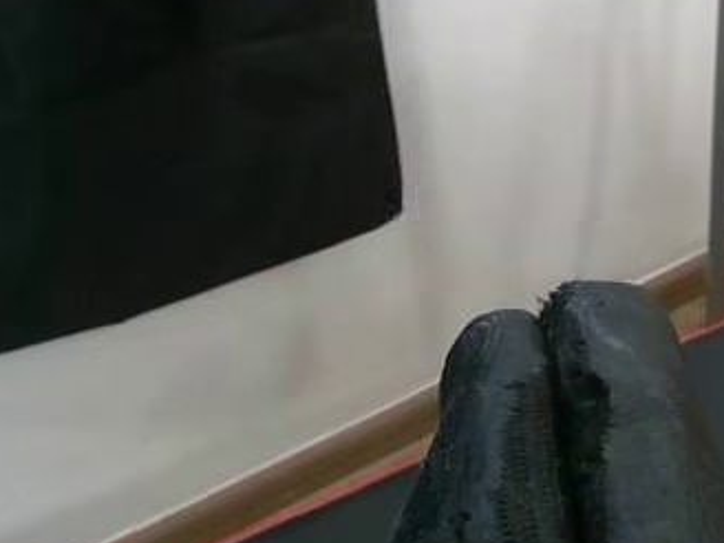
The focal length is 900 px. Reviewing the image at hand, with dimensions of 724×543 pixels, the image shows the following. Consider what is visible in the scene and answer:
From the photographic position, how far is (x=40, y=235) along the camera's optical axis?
2.025 feet

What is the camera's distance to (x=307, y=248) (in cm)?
71.4

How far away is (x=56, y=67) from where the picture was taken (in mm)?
548

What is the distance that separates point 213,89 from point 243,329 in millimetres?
289

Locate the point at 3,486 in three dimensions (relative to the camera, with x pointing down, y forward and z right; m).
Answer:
(0.181, 0.838, -0.301)

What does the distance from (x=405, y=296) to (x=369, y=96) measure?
0.943 ft

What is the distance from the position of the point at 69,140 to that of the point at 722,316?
1.976ft

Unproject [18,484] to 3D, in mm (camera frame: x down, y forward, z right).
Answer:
(181, 844, -290)

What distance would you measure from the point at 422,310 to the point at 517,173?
0.173m

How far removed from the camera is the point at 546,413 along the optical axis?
7.7 cm

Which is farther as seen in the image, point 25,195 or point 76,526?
point 76,526

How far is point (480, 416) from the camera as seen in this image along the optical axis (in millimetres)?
75

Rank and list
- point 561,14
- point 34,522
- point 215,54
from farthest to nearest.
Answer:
point 34,522 → point 561,14 → point 215,54

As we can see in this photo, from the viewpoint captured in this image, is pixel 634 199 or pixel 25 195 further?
pixel 634 199

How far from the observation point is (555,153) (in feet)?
2.760

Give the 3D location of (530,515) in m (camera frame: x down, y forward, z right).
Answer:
(0.018, 0.066, 0.013)

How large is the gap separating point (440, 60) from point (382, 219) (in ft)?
0.453

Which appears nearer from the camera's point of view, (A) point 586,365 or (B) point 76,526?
(A) point 586,365

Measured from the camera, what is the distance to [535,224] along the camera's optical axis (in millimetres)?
894

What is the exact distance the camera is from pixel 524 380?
0.259 ft

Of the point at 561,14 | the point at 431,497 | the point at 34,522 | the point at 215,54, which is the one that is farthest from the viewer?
the point at 34,522

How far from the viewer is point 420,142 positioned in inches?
30.21

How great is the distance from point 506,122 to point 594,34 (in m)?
0.112
